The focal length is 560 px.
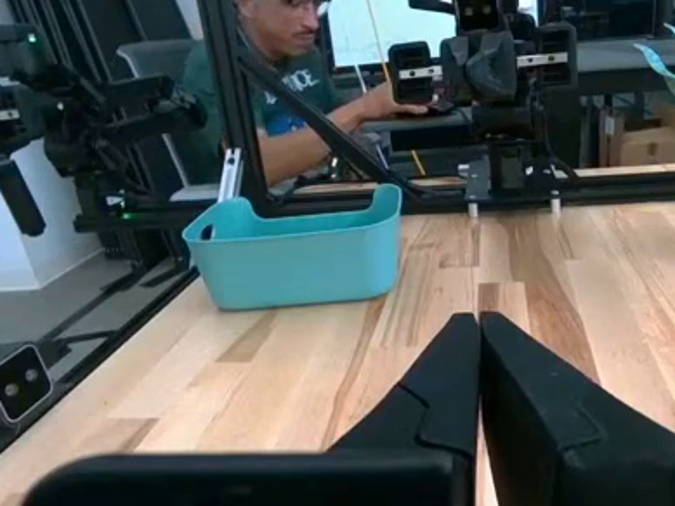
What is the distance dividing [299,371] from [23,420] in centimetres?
19.1

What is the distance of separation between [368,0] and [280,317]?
2.763 meters

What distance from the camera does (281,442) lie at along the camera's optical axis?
373 mm

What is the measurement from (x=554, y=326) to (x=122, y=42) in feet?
9.387

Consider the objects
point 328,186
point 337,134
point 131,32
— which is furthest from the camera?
point 131,32

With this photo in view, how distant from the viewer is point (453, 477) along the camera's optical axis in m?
0.035

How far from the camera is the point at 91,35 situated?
266.3 centimetres

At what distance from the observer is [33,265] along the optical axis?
2946 mm

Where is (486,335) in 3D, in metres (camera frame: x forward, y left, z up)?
(0.090, -0.025, -0.014)

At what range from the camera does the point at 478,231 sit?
0.660 m

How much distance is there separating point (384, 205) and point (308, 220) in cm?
9.3

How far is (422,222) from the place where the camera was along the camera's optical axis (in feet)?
2.367

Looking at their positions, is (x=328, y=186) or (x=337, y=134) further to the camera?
(x=328, y=186)

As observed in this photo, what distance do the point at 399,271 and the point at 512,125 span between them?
257 mm

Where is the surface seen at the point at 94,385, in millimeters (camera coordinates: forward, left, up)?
(480, 187, -104)

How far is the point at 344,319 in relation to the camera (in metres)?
0.511

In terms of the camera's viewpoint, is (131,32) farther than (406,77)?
Yes

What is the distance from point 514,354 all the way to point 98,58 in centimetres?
297.7

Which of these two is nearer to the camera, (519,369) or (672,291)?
(519,369)

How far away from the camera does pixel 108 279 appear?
2.958 meters

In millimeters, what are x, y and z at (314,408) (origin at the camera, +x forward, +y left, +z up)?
(401, 14, -108)

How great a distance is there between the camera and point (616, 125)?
9.988 feet

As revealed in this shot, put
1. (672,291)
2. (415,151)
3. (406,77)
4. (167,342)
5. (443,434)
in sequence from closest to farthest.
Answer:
(443,434)
(672,291)
(167,342)
(406,77)
(415,151)
